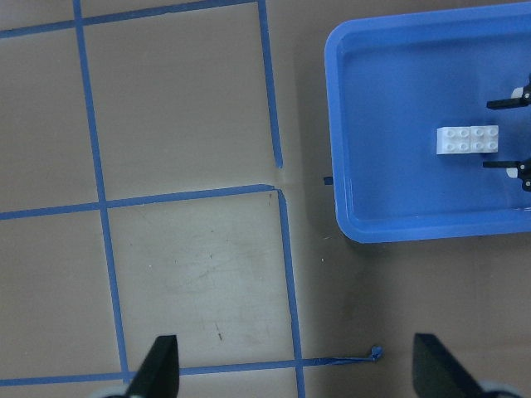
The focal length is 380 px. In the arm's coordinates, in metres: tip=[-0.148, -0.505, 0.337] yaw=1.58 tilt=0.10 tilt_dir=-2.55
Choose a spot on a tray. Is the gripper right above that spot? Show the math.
Tray: at (373, 191)
Where the gripper would land: (293, 236)
Gap right in the image ~ 0.103 m
Gap up in the image ~ 0.057 m
Image right, in the arm's axes = (cos(yaw), sin(yaw)) = (cos(1.58), sin(1.58)) = (-0.009, 1.000)
Image up, in the arm's axes = (-sin(yaw), cos(yaw)) = (-1.000, -0.009)
Move = gap right * image right + gap up * image up = 0.103 * (-0.009, 1.000) + 0.057 * (-1.000, -0.009) = (-0.058, 0.102) m
Goal = tip + move = (-0.148, -0.505) + (-0.058, 0.102) = (-0.206, -0.403) m
Length of the move = sqrt((-0.058)**2 + 0.102**2) = 0.117 m
Lined up (within 0.02 m)? 0.117 >= 0.02, so no
